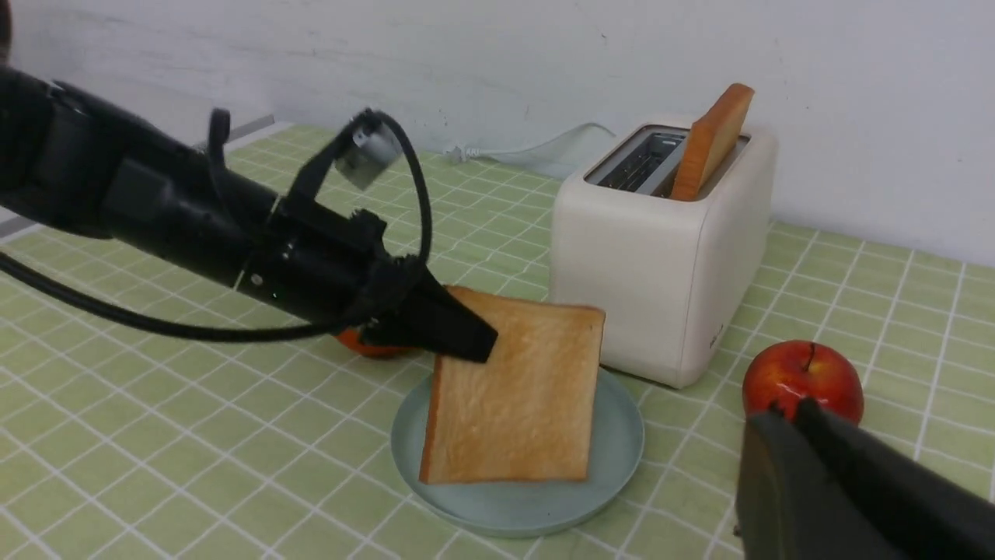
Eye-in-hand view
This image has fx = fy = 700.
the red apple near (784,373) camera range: 49.1 cm.
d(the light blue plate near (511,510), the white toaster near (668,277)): 19.7 cm.
